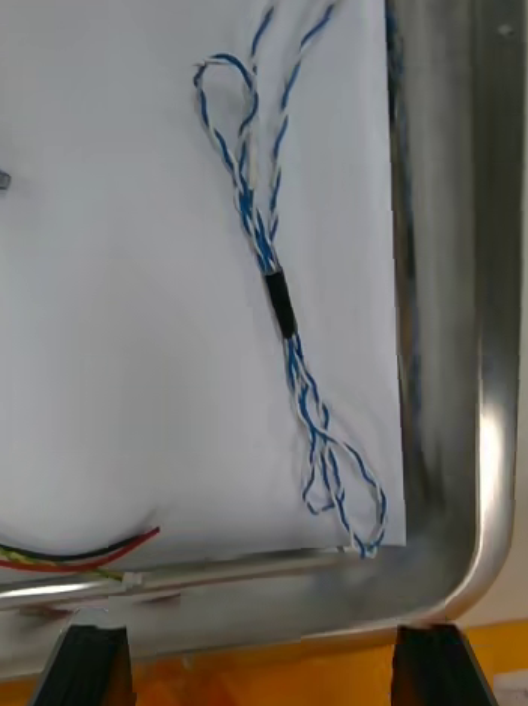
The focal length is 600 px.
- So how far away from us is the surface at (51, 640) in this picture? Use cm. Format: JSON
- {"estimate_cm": 19}
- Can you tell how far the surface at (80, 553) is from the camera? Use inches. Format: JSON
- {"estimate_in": 8}
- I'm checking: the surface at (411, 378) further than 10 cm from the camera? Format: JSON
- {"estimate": true}
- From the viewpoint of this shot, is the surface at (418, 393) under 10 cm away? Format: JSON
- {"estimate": false}
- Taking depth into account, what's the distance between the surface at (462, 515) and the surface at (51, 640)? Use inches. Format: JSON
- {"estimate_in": 5}
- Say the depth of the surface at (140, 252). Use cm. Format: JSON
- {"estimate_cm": 16}
